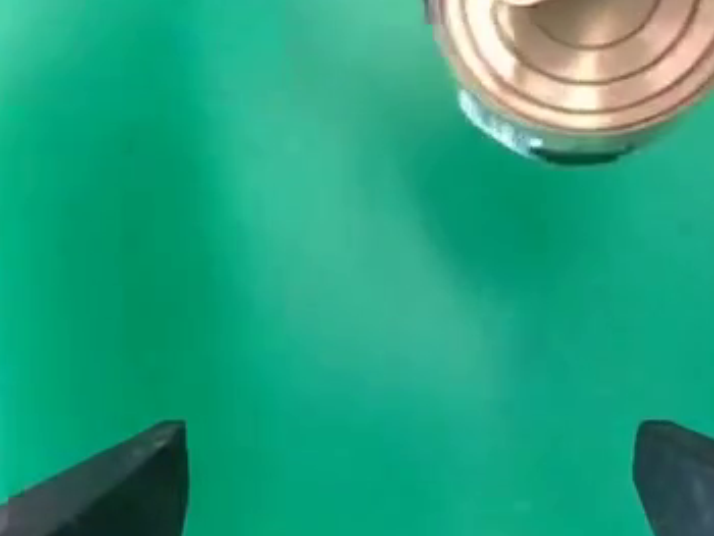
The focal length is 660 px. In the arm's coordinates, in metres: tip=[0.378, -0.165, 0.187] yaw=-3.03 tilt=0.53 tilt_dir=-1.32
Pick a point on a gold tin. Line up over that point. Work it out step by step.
Gold tin: pixel (588, 41)
Spot straight below the gripper: (414, 447)
Error right in the image ~ 0.043 m
Error up in the image ~ 0.096 m
Image right, in the arm's axes = (cos(yaw), sin(yaw)) = (cos(-3.03), sin(-3.03)) = (-0.994, -0.111)
Image up, in the arm's axes = (-sin(yaw), cos(yaw)) = (0.111, -0.994)
Move = error right * image right + error up * image up = 0.043 * (-0.994, -0.111) + 0.096 * (0.111, -0.994) = (-0.032, -0.100) m
Target = tip + move = (0.378, -0.165) + (-0.032, -0.100) = (0.346, -0.265) m
Distance to move = sqrt((-0.032)**2 + (-0.100)**2) = 0.105 m
Lined up before moving (within 0.02 m)? 0.105 >= 0.02, so no
